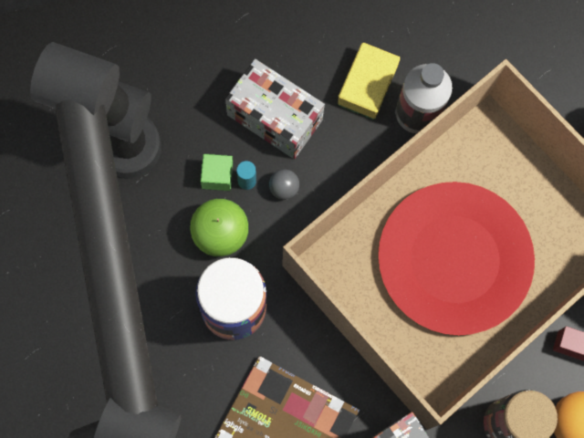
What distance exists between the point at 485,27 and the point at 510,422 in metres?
0.602

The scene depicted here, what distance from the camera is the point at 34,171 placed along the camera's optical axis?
1.591m

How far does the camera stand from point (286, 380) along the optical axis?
1514 mm

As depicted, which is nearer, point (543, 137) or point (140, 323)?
point (140, 323)

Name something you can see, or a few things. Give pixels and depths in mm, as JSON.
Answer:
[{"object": "plate", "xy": [456, 258], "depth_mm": 1566}, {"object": "box", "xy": [275, 109], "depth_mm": 1546}]

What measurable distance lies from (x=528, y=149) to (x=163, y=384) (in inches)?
24.26

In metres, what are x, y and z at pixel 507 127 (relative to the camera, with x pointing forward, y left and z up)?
(1.618, -0.312, 0.133)

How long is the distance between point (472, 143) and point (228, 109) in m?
0.354

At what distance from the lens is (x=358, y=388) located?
1.527 meters

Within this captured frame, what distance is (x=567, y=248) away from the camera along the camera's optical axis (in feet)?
5.173

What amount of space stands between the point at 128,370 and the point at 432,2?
0.780 meters

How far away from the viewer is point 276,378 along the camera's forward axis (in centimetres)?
151.4

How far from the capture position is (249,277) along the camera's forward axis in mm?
1413

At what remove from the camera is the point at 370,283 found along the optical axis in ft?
5.115

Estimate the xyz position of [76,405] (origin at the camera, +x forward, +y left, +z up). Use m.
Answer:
(1.513, 0.292, -0.252)

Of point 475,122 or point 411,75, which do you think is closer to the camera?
point 411,75

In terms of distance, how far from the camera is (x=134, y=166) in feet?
5.116
